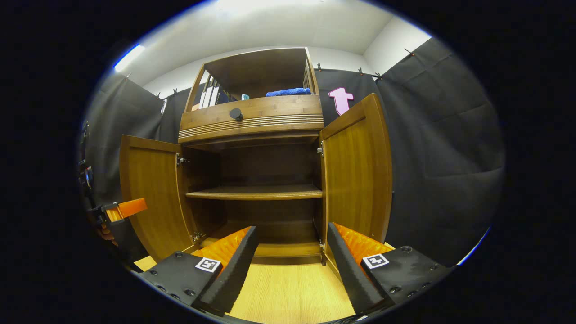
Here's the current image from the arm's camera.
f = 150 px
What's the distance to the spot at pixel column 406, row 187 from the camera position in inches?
Estimated at 28 in.

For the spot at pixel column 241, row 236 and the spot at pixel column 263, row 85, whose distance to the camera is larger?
The spot at pixel column 263, row 85 is farther.

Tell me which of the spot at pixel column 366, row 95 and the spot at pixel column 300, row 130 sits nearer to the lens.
Pretty sure it's the spot at pixel column 300, row 130.

